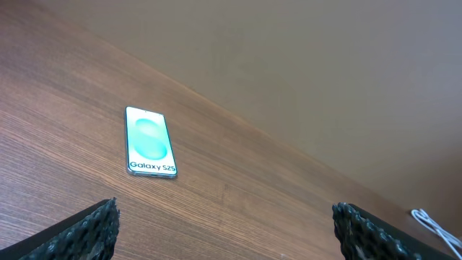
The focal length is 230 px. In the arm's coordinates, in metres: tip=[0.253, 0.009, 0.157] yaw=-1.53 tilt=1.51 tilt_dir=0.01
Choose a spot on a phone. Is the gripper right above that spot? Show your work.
Phone: at (149, 152)
Where the gripper would land: below the picture
Offset right in the picture ≈ -0.040 m
Offset up in the picture ≈ 0.213 m
Picture right, in the arm's axes = (cos(yaw), sin(yaw)) = (cos(-1.53), sin(-1.53)) = (0.041, -0.999)
Picture up, in the arm's axes = (-sin(yaw), cos(yaw)) = (0.999, 0.041)
Move = offset right × picture right + offset up × picture up = -0.040 × (0.041, -0.999) + 0.213 × (0.999, 0.041) = (0.211, 0.049) m
New position = tip + move = (0.253, 0.009) + (0.211, 0.049) = (0.464, 0.058) m
Distance to move = √(0.211² + 0.049²) = 0.217 m
Lined up (within 0.02 m)? 0.217 ≥ 0.02, so no
